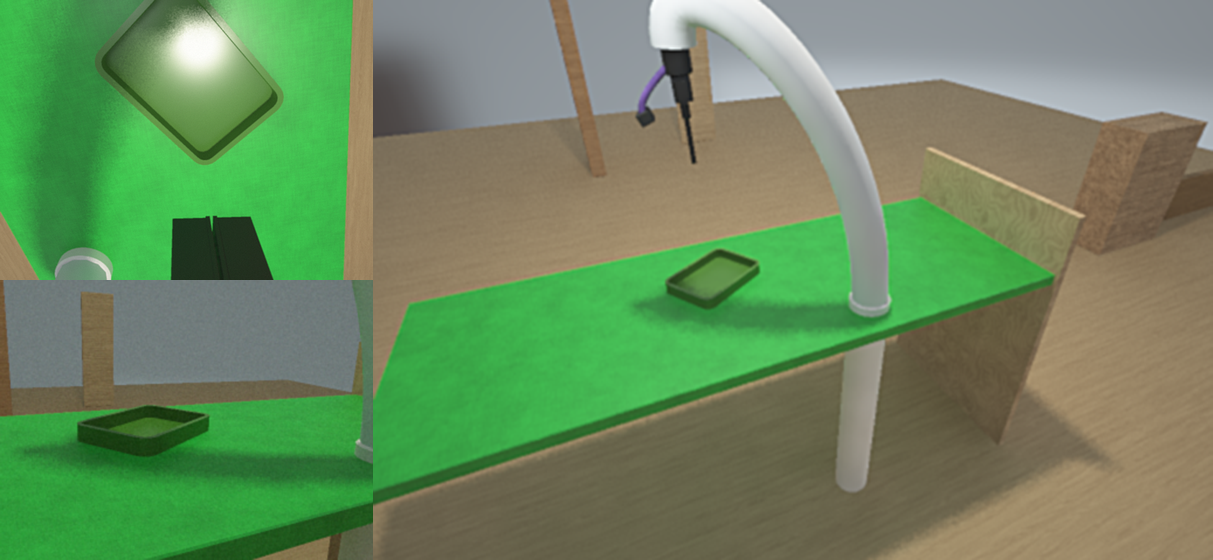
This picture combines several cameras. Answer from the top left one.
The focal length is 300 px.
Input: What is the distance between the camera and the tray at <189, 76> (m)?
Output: 0.376m
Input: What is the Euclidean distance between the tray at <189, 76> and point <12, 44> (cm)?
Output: 21.2cm
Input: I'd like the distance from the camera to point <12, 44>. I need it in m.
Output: 0.357m
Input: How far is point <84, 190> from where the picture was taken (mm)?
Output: 445mm
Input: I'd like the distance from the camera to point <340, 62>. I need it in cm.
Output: 37.8cm
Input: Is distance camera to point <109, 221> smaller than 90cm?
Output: yes
